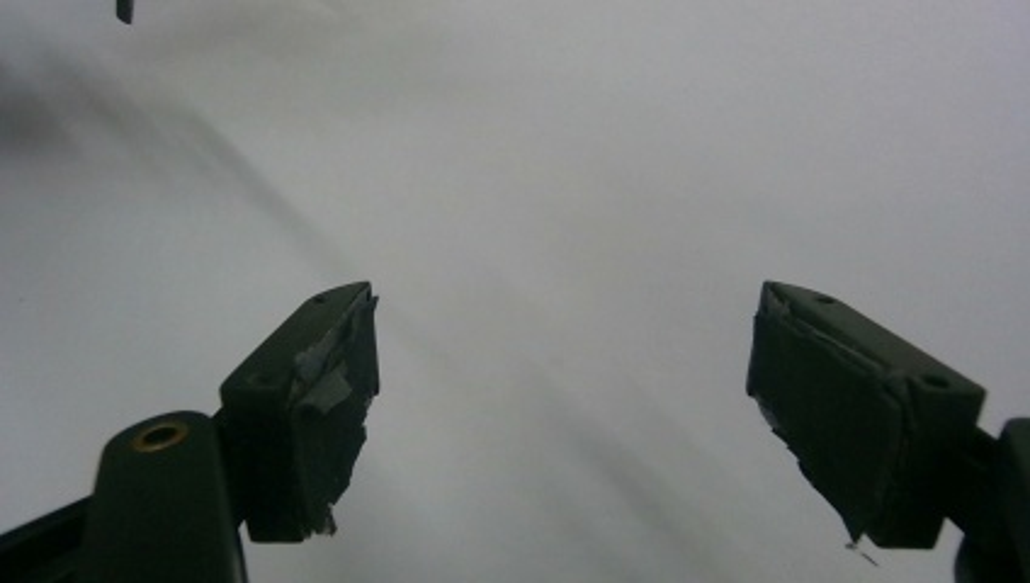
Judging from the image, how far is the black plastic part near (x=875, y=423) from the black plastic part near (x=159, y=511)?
~4 inches
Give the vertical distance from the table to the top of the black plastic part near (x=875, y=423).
~3 inches
